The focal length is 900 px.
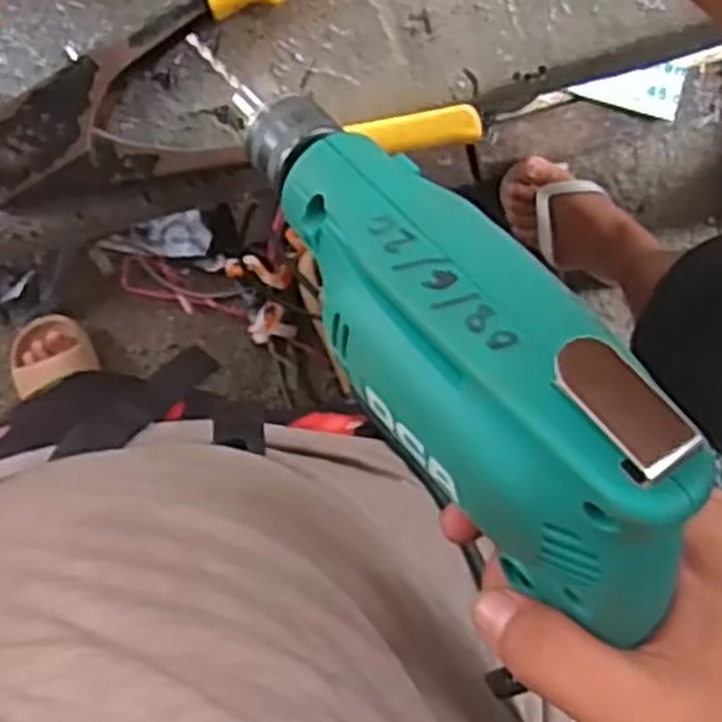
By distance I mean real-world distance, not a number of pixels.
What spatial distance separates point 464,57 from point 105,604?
0.312 meters

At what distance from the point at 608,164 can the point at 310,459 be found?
3.076 feet

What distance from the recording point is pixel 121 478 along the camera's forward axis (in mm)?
322

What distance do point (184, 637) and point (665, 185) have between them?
3.965ft

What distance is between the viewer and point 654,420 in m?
0.196

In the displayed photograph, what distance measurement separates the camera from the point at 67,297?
1.242 m

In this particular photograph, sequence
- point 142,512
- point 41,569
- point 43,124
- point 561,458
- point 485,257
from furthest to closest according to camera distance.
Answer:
point 43,124
point 142,512
point 41,569
point 485,257
point 561,458

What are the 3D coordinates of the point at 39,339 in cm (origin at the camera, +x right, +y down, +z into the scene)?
(-42.6, -2.9, 121.1)

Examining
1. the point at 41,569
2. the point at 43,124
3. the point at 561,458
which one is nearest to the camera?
the point at 561,458

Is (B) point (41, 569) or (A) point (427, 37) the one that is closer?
(B) point (41, 569)

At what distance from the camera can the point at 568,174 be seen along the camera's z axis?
1.210m

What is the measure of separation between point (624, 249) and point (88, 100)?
2.918ft

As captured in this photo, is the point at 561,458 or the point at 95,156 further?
the point at 95,156

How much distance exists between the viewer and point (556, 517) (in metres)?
0.217

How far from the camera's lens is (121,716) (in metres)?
0.222

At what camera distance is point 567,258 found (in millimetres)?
1226

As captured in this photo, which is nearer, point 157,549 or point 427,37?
point 157,549

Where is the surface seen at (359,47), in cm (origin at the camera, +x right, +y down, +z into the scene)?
(0.0, -15.3, 44.0)

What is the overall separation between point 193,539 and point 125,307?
3.317ft

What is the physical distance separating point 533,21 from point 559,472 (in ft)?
0.996

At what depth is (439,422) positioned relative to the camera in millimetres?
232

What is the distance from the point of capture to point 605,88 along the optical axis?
1.202 metres

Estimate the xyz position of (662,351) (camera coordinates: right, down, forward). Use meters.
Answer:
(0.257, -0.008, 0.761)
